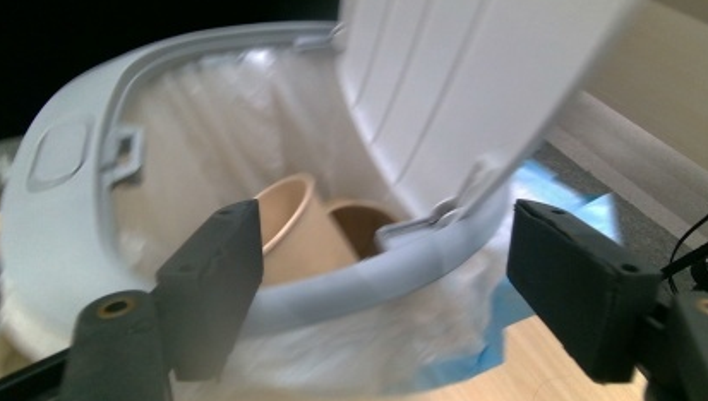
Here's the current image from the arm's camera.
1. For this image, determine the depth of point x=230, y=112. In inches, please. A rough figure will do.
10 inches
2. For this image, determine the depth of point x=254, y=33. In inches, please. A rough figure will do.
9 inches
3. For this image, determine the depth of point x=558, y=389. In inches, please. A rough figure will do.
13 inches
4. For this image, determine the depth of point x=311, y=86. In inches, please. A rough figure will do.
10 inches
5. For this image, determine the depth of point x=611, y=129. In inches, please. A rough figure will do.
60 inches
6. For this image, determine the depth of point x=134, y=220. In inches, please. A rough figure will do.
6 inches
